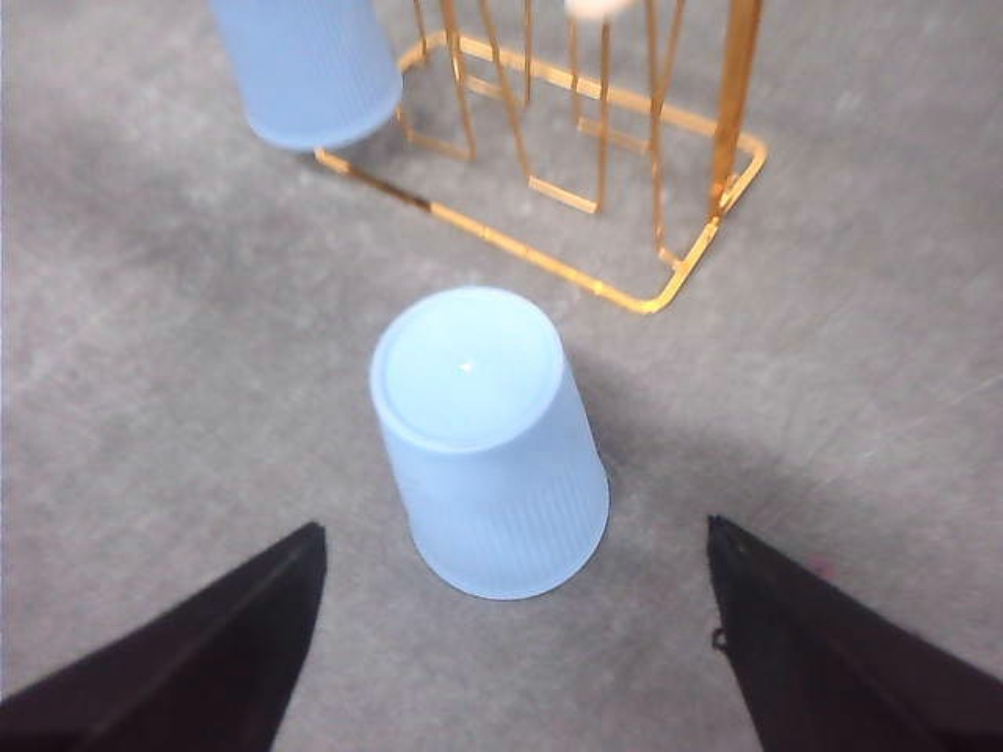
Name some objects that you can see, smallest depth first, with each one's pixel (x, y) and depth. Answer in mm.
1. light blue cup: [499, 473], 202 mm
2. light blue cup: [311, 74], 330 mm
3. gold wire rack: [616, 116], 406 mm

